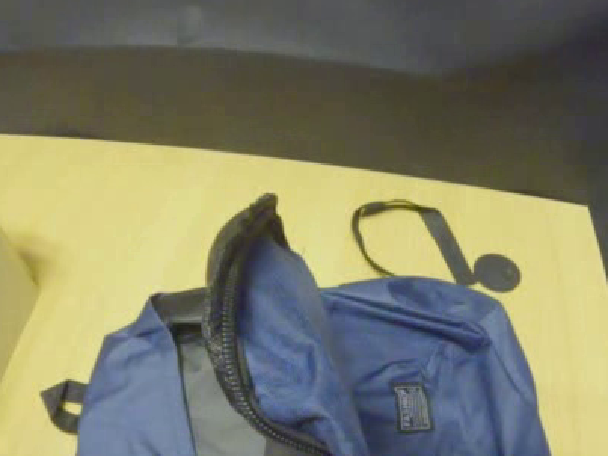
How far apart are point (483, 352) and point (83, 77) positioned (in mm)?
641

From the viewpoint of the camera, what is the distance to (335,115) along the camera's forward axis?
580mm

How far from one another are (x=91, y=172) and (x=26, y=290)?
0.837ft

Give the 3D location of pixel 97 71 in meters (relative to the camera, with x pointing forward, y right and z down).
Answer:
(0.615, -0.286, -0.251)

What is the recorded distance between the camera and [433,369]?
0.38 metres

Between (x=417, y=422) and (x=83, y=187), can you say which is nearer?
(x=417, y=422)

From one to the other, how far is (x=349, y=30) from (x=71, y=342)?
458 millimetres

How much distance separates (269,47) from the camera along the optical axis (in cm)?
52.0

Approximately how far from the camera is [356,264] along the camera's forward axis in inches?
20.85

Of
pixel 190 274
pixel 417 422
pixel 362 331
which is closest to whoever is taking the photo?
pixel 417 422

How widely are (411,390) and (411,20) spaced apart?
0.39 metres

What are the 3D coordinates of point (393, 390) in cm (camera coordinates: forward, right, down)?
(36.1, 6.8, 14.1)

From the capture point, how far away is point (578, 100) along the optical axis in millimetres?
456

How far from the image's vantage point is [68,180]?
67.5 centimetres

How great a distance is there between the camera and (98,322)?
1.587 feet

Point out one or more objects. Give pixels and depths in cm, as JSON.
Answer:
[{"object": "schoolbag", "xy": [310, 399], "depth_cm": 14.7}]

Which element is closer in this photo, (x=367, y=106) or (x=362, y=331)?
(x=362, y=331)

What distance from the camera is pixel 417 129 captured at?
1.846ft
